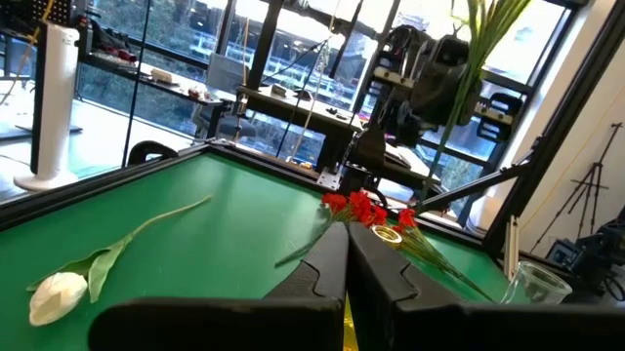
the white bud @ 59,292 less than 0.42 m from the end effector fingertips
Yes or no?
Yes

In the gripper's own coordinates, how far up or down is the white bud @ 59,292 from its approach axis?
0.110 m down

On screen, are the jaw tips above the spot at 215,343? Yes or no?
Yes

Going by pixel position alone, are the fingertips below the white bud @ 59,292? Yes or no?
No

